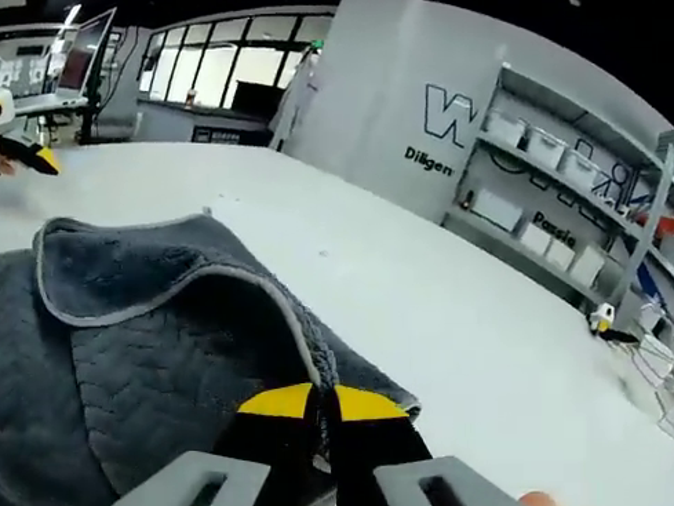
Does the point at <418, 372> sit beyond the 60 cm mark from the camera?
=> no
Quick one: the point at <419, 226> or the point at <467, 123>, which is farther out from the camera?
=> the point at <467, 123>
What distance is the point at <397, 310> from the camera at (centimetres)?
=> 35 cm
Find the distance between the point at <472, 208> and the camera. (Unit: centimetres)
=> 206 cm
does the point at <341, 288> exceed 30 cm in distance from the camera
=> yes
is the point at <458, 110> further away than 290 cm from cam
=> no
